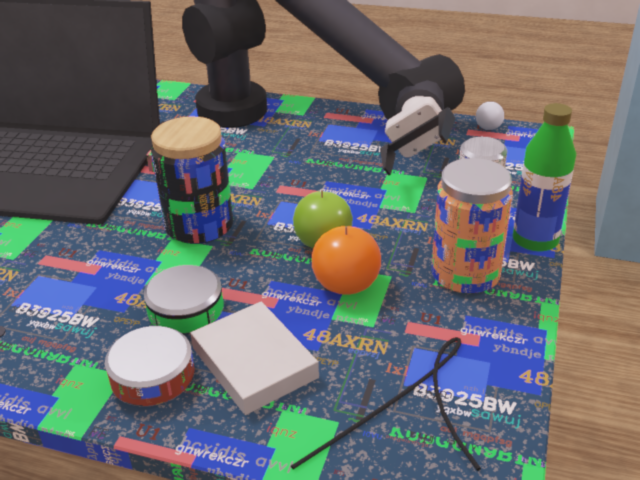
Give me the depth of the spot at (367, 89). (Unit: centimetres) 305.5 cm
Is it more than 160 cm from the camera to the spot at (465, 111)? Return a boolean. true
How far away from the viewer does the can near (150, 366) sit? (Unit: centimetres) 75.2 cm
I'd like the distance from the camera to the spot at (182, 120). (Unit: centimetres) 94.6 cm
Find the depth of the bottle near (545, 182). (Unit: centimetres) 88.6 cm
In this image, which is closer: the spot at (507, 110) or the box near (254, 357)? the box near (254, 357)
